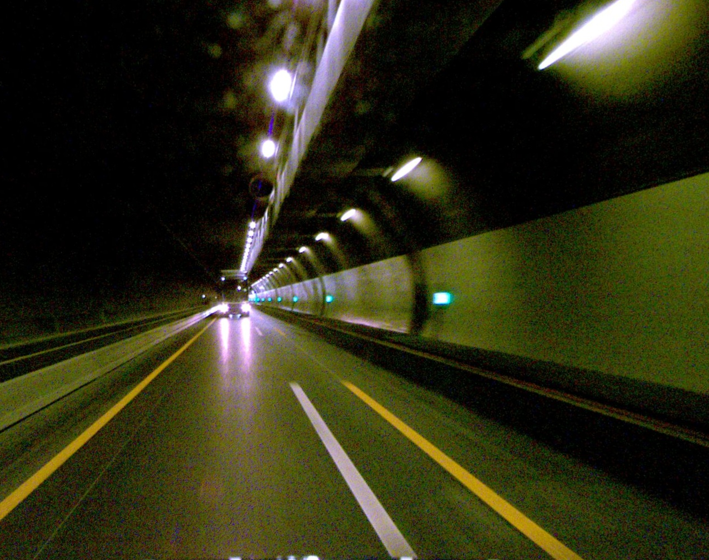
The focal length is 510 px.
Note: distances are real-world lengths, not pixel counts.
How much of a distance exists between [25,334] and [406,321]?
16917 mm

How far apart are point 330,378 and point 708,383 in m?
5.76

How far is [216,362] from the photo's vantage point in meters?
12.6

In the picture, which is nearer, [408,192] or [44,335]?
[408,192]

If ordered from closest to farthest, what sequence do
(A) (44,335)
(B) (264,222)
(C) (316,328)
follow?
(A) (44,335)
(C) (316,328)
(B) (264,222)

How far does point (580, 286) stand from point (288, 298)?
56440 millimetres

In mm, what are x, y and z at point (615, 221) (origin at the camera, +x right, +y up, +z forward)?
(4107, 932, 9704)

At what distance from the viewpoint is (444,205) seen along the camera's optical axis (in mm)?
14854

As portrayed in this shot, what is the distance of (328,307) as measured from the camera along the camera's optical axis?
36942 millimetres

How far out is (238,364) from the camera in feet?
40.8

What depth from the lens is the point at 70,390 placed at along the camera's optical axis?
7627 mm

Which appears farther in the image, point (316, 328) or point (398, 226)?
point (316, 328)

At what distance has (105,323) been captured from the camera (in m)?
32.3

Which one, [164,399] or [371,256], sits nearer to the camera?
[164,399]

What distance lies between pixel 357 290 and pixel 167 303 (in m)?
48.3

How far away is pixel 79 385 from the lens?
26.6 feet

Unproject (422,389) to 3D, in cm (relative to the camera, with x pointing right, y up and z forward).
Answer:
(110, -199, 962)

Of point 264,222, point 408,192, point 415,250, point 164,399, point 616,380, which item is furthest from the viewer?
point 264,222

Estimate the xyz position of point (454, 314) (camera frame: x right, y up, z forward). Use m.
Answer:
(2.76, -1.07, 16.29)

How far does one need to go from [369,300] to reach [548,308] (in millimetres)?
14723

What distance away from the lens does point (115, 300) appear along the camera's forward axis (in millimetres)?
38289

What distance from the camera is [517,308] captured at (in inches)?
512

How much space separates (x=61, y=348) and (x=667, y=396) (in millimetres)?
16777
